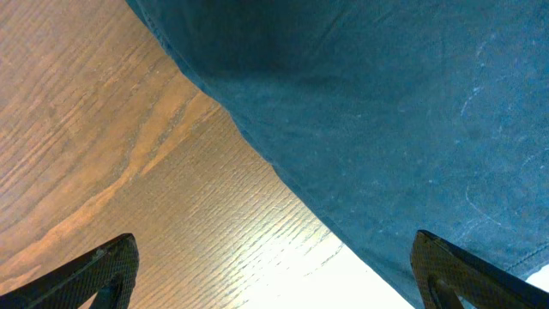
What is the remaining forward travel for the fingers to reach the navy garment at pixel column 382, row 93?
About 15.0 centimetres.
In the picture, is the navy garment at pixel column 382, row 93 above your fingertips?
Yes.
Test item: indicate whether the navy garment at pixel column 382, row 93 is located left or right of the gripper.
Right.
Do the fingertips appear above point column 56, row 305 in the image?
Yes.
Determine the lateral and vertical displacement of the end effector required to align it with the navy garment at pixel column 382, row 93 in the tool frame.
Right 8.7 centimetres, up 2.2 centimetres.
